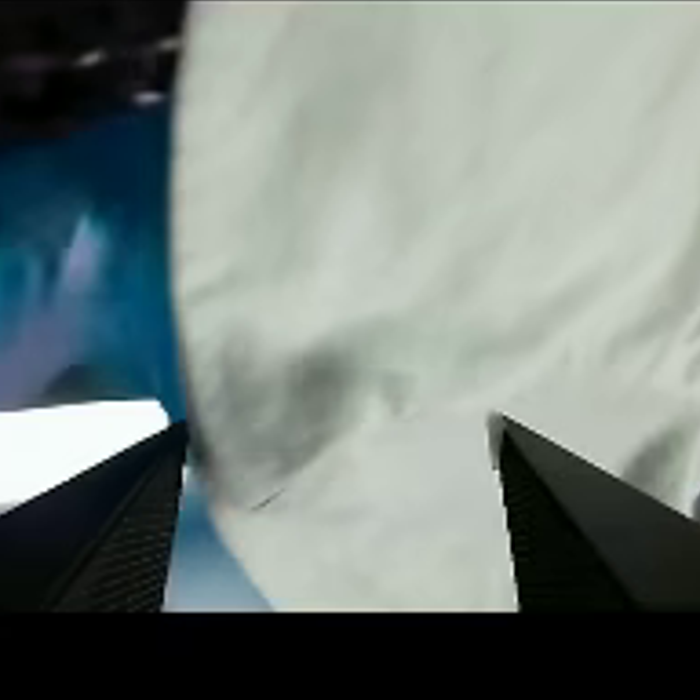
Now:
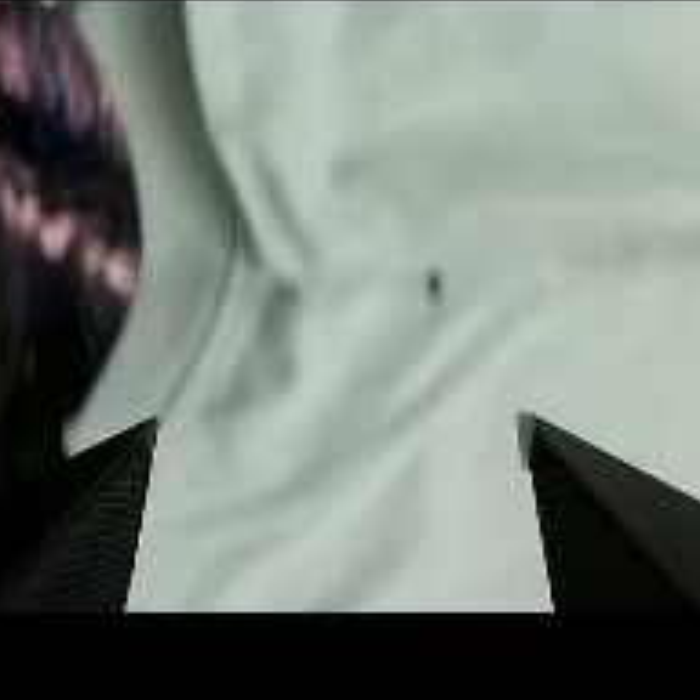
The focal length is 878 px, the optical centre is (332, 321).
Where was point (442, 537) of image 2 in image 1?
[550, 215]
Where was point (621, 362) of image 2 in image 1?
out of view
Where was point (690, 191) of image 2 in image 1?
out of view
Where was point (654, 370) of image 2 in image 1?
out of view
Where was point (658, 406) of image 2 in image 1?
out of view
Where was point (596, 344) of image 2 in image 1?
out of view
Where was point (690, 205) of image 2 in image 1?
out of view
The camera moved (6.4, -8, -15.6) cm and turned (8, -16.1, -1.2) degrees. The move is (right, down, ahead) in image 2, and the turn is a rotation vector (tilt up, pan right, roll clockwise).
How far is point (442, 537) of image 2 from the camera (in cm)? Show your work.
In image 1: (550, 215)
Lens distortion: small
With the camera's turn undone = (550, 215) rotated by (-8, 16.1, 1.2) degrees = (839, 342)
Shift in x = 839 - 442 = 397 px
Pixels from centre = 839 - 332 = 507 px
Depth = (focal length * move right - pixels from centre * move ahead) / shift = (878 * 6.4 - 507 * (-15.6)) / 397 = (5619.2 - (-7909.2)) / 397 = 13528.4 / 397 = 34.1 cm
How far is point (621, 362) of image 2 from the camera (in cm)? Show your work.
In image 1: out of view, so can't triangulate
Depth ~ 32.4 cm
